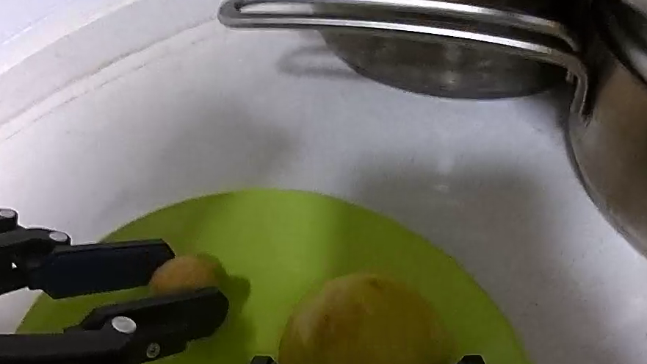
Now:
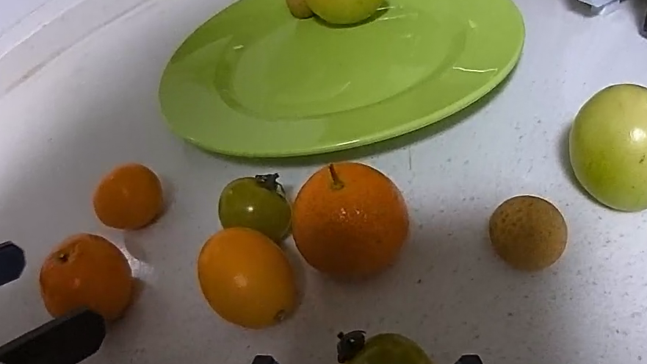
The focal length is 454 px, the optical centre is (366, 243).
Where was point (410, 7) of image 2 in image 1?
out of view
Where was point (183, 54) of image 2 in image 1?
hidden
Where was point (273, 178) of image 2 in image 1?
out of view
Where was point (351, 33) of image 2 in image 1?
out of view
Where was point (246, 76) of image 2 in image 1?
out of view
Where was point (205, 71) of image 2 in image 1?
out of view
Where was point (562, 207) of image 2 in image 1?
out of view
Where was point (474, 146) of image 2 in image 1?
out of view
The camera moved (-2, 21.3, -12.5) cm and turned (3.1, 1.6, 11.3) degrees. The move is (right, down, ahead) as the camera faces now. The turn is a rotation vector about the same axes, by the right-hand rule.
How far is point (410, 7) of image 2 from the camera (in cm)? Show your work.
In image 1: out of view, so can't triangulate
Depth ≈ 27.2 cm
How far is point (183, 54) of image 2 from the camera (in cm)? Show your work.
In image 1: hidden, so can't triangulate
Depth ≈ 26.4 cm
